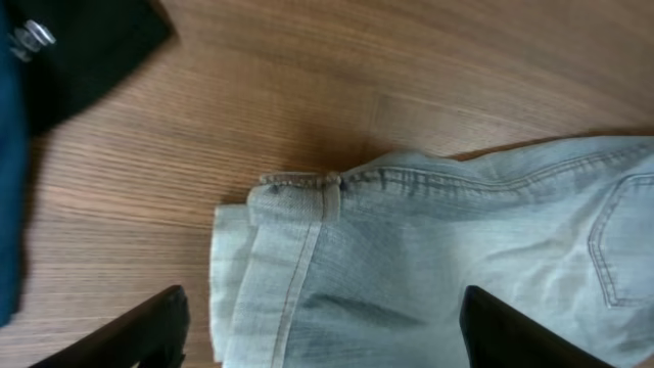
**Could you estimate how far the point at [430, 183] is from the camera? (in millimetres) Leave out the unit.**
220

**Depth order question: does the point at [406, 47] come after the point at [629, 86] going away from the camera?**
No.

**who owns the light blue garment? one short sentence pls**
The photo doesn't show who owns it.

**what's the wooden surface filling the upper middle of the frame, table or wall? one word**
Table

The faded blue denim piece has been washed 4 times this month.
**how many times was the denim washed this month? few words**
4 times

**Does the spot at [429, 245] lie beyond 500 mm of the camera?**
No.

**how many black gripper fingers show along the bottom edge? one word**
Two

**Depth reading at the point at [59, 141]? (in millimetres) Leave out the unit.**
158

